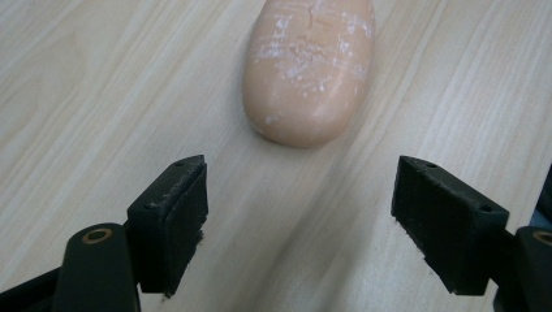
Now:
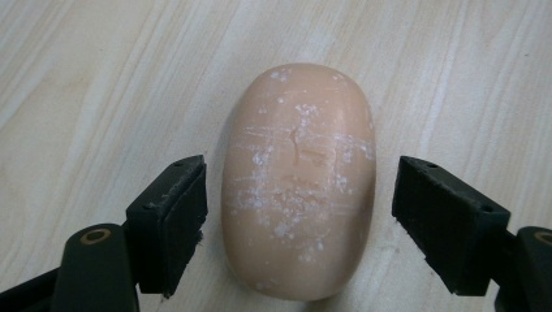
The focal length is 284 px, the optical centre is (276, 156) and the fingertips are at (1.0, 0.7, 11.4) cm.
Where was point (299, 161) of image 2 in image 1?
[312, 27]
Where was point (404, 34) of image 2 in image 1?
out of view
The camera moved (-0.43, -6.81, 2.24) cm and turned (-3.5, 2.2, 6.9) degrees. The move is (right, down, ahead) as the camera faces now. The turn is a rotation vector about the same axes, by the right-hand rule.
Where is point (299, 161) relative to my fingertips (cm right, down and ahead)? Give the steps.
Match in image 1: (312, 27)
Lens distortion: small
Corrected for the turn = (312, 27) rotated by (3.5, -2.2, -6.9) degrees = (285, 3)
Parallax in y = 3 − 161 = -158 px
Pixels from centre = 3 − 156 = -153 px
Depth = (focal length × move down − pixels from centre × move ahead) ÷ parallax = (284 × (-6.81) − (-153) × 2.24) ÷ (-158) = (-1934.04 − (-342.72)) ÷ (-158) = -1591.32 ÷ (-158) = 10.1 cm
Right of the camera = (x − centre x) × depth ÷ focal length = (299 − 276) × 10.1 ÷ 284 = 0.8 cm
Down from the camera = (y − centre y) × depth ÷ focal length = (161 − 156) × 10.1 ÷ 284 = 0.2 cm
From the fingertips = (right, down, depth) − fingertips = (0.8, 0.2, 10.1) − (1.0, 0.7, 11.4) = (-0.2, -0.5, -1.3) cm
Would closing now pinch that exact spot? yes
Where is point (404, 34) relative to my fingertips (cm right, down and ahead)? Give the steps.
Match in image 1: out of view, so can't triangulate
Estimated depth ≈ 13.8 cm
Right of the camera = (x − centre x) × depth ÷ focal length = (404 − 276) × 13.8 ÷ 284 = 6.2 cm
Down from the camera = (y − centre y) × depth ÷ focal length = (34 − 156) × 13.8 ÷ 284 = -5.9 cm
From the fingertips = (right, down, depth) − fingertips = (6.2, -5.9, 13.8) − (1.0, 0.7, 11.4) = (5.2, -6.6, 2.4) cm
Would closing now pinch that exact spot? no
